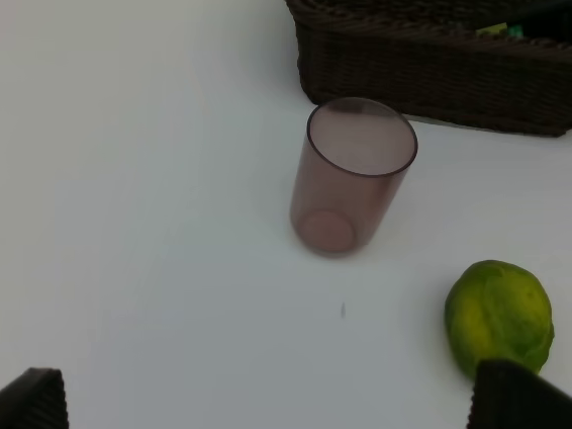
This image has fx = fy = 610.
(1) Tell me how far into the scene the mauve cup seen at <350, 178> sits, measured from the camera. Tell me briefly.
Solution: Depth: 0.355 m.
(2) Distance the end effector must still advance to draw even with the green-yellow fruit seen at <498, 315>? Tell me briefly.
Solution: 0.210 m or so.
(3) lateral delta fingertips to the mauve cup seen at <350, 178>
Tell me briefly.
Solution: About 0.054 m right, I think.
(4) For alignment with the green-yellow fruit seen at <498, 315>, is a rightward move of the end effector required? Answer yes or no.
Solution: yes
